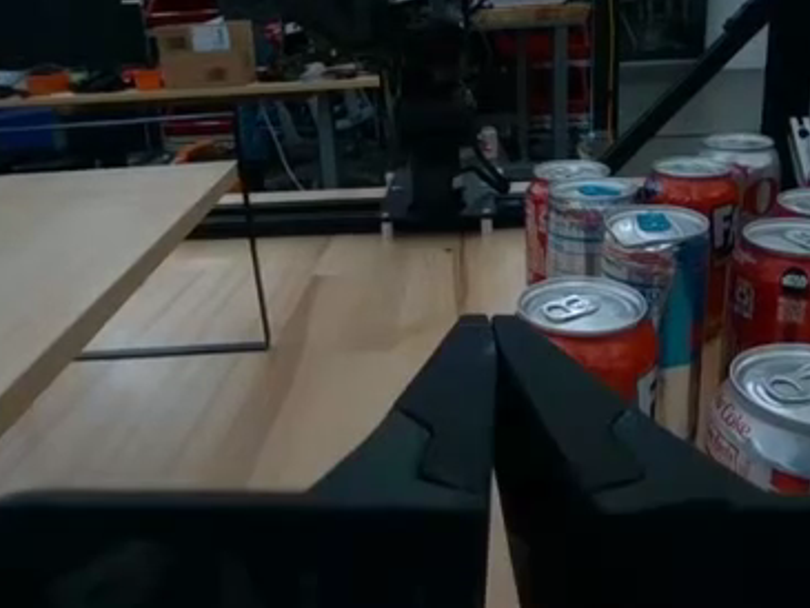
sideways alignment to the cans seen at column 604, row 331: Right 5.3 centimeters.
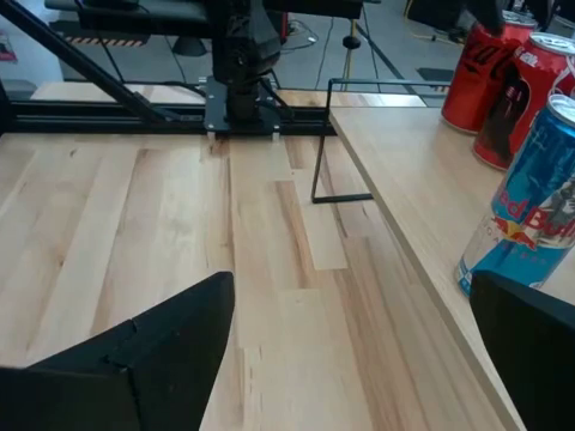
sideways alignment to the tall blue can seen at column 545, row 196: Right 10.9 centimeters.
